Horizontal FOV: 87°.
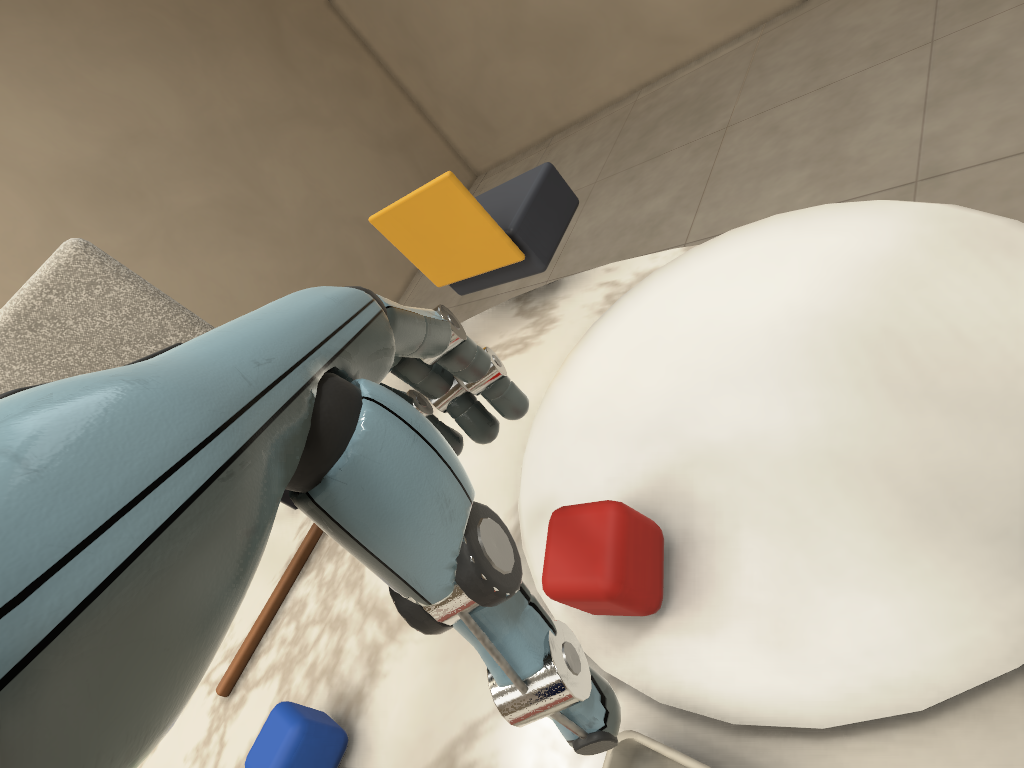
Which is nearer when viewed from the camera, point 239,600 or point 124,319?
point 239,600

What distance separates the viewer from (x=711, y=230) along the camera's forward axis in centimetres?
166.9

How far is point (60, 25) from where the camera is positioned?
2.194 metres

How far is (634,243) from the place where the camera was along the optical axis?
1.908 meters

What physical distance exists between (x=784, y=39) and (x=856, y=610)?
2532mm

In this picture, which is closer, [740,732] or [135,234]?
[740,732]

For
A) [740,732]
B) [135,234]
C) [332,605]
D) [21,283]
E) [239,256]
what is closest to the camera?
[740,732]

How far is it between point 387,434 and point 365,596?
0.330m

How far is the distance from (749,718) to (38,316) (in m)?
1.318

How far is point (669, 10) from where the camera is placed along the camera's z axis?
2365 millimetres

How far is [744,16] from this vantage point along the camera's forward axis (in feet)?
7.455

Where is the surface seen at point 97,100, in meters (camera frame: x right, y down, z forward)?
(-1.730, -1.183, 2.262)

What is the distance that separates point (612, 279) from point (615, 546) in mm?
267

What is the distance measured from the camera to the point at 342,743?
12.23 inches

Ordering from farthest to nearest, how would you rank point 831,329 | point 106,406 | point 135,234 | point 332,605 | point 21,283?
point 135,234 → point 21,283 → point 332,605 → point 831,329 → point 106,406

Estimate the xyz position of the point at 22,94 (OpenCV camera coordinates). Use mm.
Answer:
(-1898, -1123, 2102)

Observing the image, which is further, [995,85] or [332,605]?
[995,85]

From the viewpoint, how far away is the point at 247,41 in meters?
2.688

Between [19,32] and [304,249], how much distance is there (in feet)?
4.215

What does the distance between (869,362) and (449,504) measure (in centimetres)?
20.1

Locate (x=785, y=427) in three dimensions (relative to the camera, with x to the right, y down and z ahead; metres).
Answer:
(0.118, 0.019, 0.233)

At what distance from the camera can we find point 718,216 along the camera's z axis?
1688 millimetres

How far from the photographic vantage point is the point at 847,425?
8.51 inches
